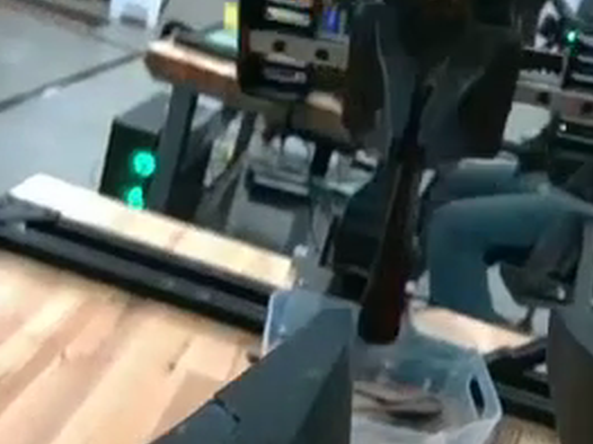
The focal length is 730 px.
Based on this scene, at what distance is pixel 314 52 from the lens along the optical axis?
1.126 ft

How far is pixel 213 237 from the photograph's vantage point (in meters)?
0.891

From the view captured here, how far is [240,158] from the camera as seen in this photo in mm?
2843

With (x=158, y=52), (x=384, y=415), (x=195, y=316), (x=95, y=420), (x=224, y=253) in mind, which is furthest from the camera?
(x=158, y=52)

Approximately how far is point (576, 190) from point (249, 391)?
180.2 cm

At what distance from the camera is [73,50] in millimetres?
4770

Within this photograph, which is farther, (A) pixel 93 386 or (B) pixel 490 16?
(A) pixel 93 386

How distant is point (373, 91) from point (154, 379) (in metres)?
0.402

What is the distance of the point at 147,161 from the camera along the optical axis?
2.275 meters

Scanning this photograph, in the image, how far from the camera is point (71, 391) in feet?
1.973

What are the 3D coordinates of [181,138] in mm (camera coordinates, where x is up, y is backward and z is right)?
(221, -1980, -295)

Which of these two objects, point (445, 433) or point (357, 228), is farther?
point (357, 228)

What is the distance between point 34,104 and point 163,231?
3.126 metres

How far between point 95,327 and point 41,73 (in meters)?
3.823

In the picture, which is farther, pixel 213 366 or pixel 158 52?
pixel 158 52

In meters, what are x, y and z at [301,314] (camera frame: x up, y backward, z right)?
(-0.089, -0.710, 0.007)

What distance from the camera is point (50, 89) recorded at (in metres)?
4.017

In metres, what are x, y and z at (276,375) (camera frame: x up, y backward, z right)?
(-0.017, -0.082, -0.002)

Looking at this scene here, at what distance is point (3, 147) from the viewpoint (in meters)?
3.207

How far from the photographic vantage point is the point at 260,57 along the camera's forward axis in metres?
0.356

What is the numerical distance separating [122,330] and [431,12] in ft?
1.564

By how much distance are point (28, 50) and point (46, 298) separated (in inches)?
164.49

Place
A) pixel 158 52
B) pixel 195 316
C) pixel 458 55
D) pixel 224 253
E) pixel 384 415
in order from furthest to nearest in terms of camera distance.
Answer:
pixel 158 52
pixel 224 253
pixel 195 316
pixel 384 415
pixel 458 55
